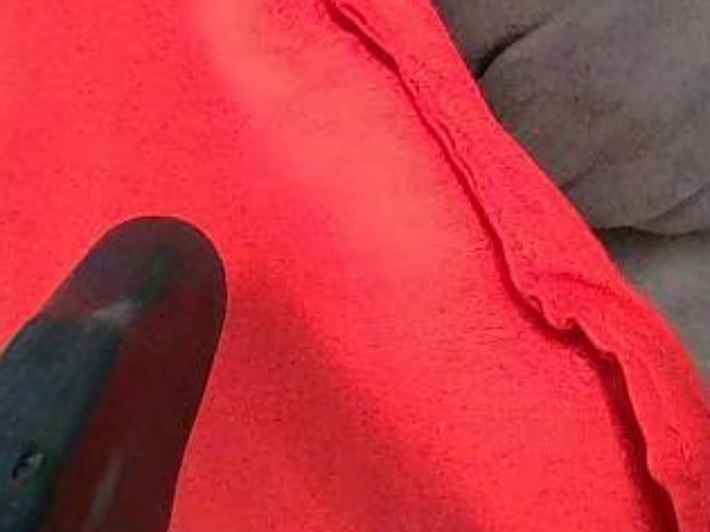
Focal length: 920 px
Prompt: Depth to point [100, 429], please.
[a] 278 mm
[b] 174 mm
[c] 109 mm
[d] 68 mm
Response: [d]

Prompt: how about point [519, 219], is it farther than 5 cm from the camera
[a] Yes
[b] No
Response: [a]

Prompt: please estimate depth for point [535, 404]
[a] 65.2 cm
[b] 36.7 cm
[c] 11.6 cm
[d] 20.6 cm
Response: [c]

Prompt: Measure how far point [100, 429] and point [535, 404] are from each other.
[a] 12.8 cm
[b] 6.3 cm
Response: [b]

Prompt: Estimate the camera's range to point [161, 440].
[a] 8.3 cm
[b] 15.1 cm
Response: [a]

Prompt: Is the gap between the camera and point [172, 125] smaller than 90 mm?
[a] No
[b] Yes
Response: [a]

